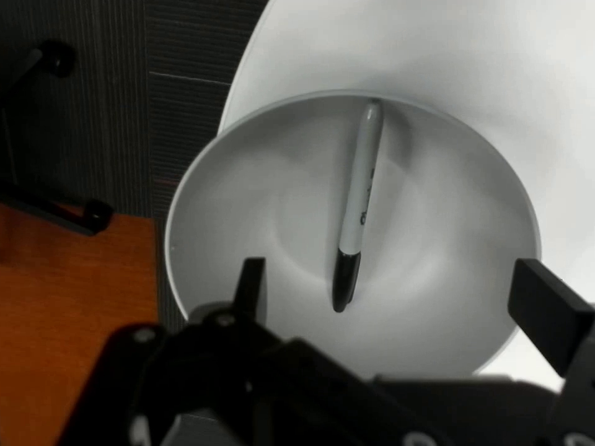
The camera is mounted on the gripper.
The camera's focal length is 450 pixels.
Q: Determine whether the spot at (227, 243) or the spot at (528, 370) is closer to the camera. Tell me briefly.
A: The spot at (227, 243), by the look of it.
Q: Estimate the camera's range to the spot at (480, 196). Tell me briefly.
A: Looks like 0.228 m.
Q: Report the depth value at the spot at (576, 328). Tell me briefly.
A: I'd say 0.122 m.
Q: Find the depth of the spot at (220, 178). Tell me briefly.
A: I'd estimate 0.222 m.
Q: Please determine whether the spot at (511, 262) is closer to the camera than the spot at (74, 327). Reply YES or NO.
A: YES
